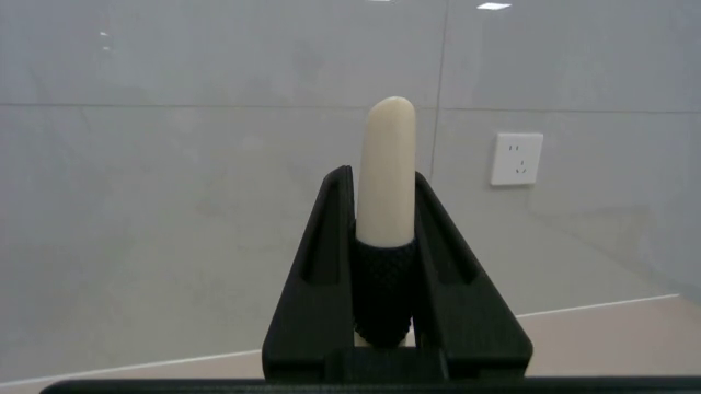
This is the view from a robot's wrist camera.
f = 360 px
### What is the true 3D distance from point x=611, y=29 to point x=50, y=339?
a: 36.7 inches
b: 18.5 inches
a: 36.7 inches

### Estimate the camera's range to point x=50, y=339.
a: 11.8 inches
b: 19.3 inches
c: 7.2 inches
b: 19.3 inches

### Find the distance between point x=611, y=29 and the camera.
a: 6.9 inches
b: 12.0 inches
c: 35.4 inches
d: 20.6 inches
d: 20.6 inches

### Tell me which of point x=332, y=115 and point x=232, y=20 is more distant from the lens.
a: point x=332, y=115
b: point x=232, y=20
a: point x=332, y=115

